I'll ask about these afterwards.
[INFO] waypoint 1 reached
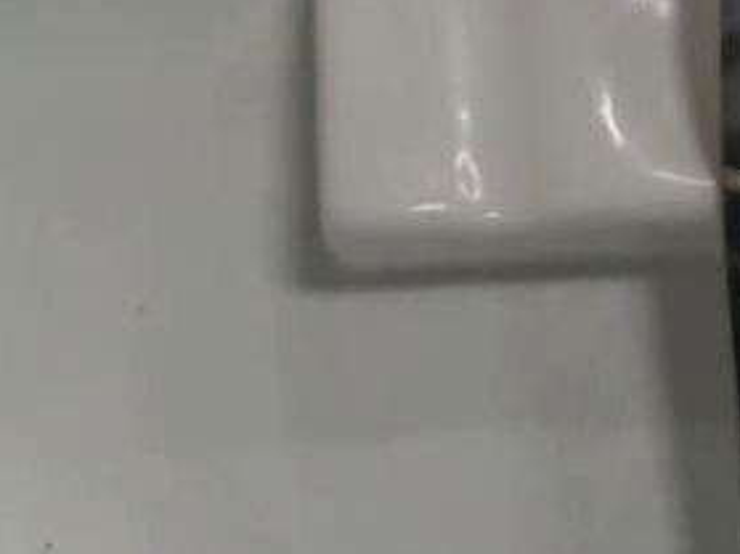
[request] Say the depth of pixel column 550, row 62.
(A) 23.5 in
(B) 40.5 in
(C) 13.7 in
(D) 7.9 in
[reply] D
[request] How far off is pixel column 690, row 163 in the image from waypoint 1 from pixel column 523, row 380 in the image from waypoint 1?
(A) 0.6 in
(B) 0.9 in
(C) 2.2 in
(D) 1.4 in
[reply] D
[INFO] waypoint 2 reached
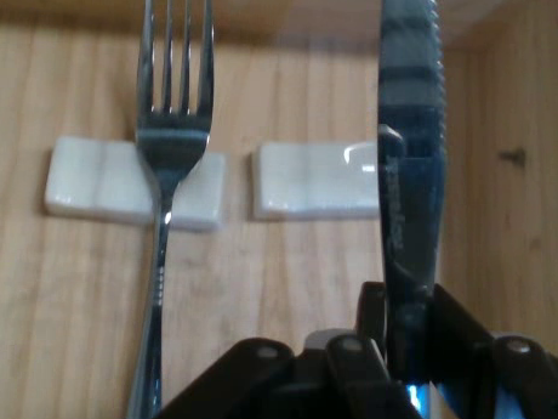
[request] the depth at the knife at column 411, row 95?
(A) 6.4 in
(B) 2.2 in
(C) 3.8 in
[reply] A
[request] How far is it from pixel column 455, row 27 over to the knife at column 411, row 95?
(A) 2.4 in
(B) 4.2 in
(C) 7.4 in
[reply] C
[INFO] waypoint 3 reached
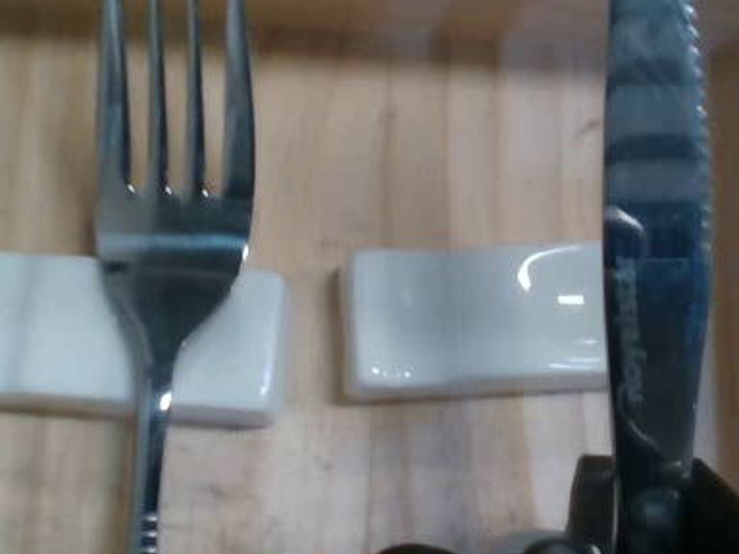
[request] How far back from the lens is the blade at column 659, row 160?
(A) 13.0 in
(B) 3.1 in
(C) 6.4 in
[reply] C
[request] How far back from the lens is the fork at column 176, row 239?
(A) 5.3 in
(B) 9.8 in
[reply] B
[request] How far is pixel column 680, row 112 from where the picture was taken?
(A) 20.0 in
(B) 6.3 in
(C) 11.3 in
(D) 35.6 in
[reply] B
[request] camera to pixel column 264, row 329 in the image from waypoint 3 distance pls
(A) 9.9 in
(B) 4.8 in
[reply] A
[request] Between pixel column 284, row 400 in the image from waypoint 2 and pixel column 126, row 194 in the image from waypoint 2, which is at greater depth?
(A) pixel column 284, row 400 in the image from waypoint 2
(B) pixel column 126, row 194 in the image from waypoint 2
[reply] B
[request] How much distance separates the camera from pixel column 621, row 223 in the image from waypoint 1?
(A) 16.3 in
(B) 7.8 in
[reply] B
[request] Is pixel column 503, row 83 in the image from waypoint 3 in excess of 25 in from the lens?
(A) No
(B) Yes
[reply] A
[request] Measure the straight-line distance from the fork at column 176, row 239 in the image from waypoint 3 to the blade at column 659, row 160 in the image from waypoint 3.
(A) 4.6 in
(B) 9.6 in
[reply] A
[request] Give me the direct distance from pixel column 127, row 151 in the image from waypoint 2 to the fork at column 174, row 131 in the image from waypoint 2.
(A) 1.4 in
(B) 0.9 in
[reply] B
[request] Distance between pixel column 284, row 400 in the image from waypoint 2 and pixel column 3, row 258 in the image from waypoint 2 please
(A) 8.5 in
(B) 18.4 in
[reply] A
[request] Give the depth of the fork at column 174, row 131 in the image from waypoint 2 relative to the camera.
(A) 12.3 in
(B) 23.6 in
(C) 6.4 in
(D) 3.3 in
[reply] A
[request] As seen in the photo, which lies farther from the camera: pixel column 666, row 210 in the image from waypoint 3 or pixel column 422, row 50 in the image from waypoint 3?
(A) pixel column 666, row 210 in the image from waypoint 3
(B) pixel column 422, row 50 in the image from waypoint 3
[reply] B
